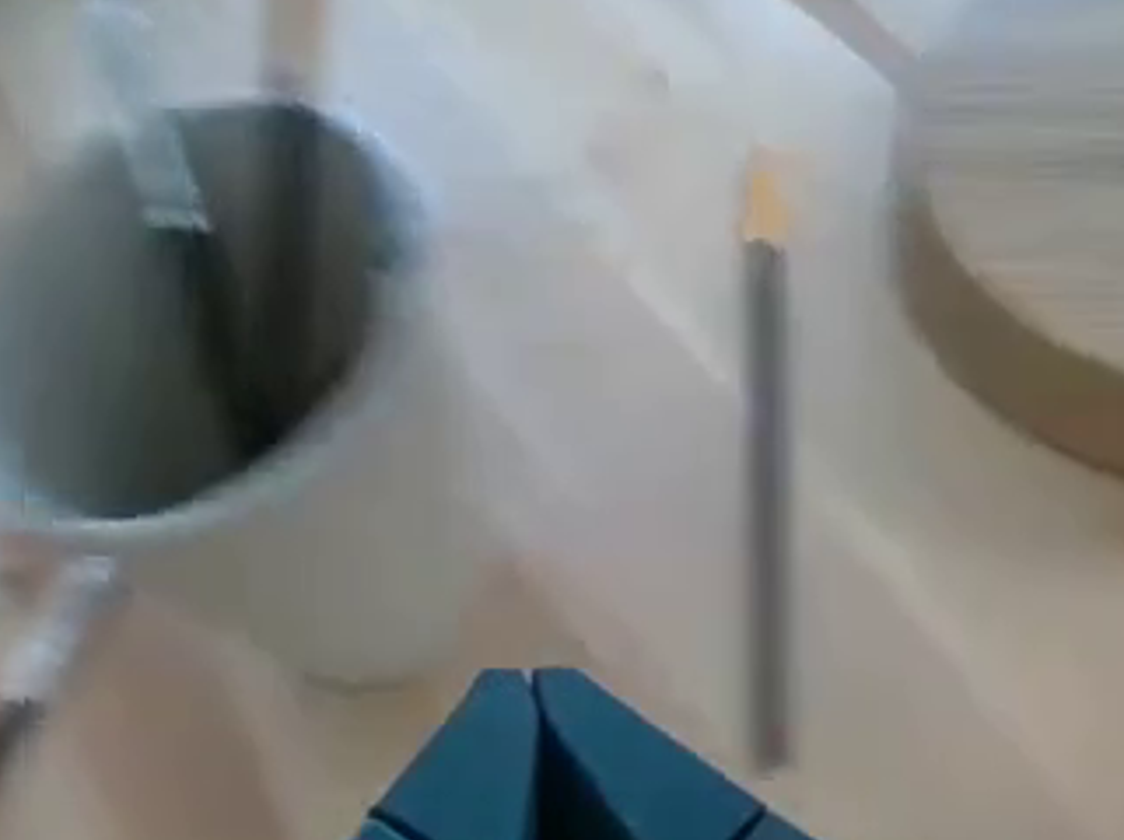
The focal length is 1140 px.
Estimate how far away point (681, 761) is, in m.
0.081
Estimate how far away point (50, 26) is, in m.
0.396
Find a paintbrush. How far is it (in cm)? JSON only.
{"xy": [772, 659], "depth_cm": 23.7}
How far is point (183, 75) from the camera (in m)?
0.366
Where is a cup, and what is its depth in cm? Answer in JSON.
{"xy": [313, 537], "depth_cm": 17.4}
